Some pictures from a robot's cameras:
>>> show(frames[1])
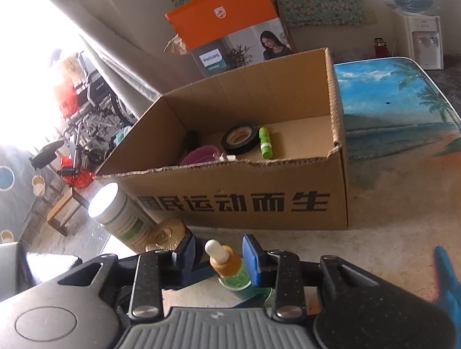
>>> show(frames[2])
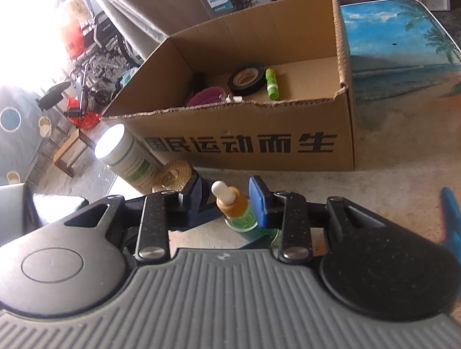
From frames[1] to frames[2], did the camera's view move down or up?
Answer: down
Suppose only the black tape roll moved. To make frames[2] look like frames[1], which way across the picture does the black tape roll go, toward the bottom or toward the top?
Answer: toward the bottom
